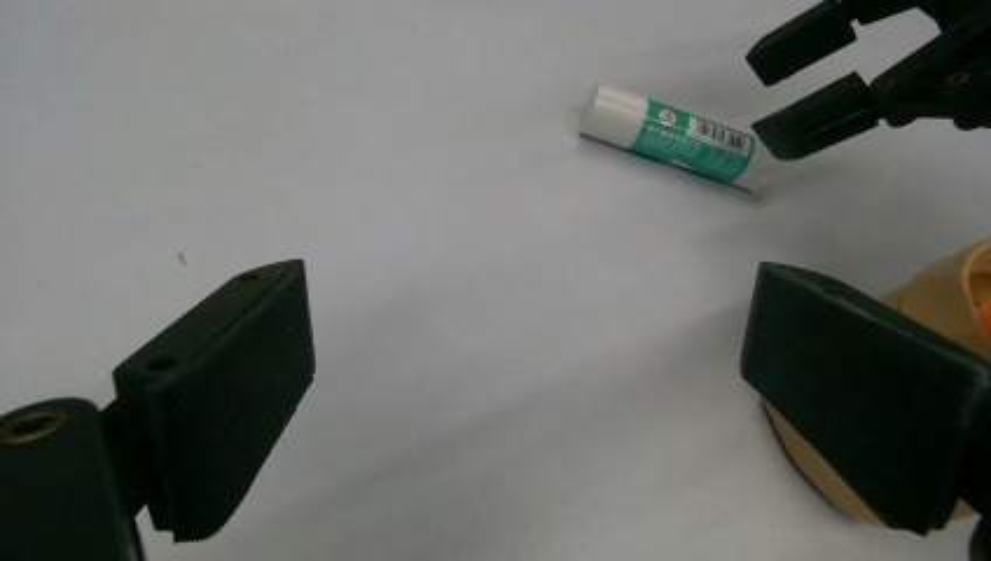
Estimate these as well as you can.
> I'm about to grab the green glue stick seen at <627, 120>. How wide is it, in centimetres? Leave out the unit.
2.4
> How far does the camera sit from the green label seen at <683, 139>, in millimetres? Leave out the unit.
244
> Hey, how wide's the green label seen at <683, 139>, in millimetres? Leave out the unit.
23
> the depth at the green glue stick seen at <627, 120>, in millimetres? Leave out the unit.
242
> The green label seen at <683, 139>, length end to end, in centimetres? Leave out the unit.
5.4
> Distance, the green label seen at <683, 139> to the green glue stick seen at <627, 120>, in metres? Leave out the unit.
0.029
